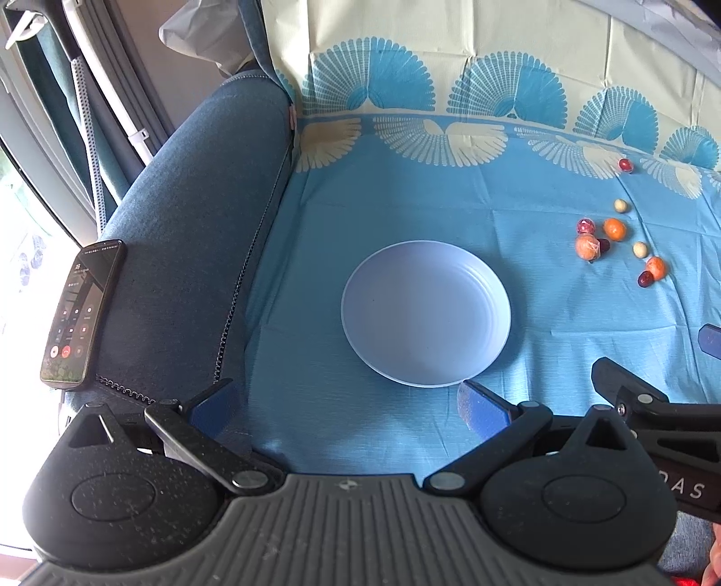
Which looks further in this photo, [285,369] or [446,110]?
[446,110]

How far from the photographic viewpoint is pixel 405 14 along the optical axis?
16.99 inches

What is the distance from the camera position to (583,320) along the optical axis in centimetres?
34.9

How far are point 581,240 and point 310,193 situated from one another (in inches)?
16.68

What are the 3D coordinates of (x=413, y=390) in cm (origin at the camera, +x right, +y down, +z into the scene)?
(6.5, 9.3, 33.9)

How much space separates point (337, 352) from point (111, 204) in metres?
0.718

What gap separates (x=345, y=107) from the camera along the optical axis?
1.880 ft

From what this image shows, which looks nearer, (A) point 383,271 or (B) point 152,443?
(B) point 152,443

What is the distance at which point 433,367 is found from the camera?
0.344 m

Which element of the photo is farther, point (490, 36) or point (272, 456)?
point (490, 36)

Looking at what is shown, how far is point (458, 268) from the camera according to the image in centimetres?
40.3

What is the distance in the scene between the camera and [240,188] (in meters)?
0.419

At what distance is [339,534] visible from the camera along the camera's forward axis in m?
0.046

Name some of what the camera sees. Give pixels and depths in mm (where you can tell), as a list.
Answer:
- wrapped orange fruit (587, 247): 378 mm
- phone (81, 315): 236 mm
- empty pale blue plate (426, 315): 380 mm
- blue sofa armrest (189, 235): 330 mm
- window (26, 300)

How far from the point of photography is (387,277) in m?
0.409

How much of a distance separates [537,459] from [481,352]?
29.6 cm

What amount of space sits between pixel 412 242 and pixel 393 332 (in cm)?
12.2

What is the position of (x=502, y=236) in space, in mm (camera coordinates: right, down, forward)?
(214, -92, 439)
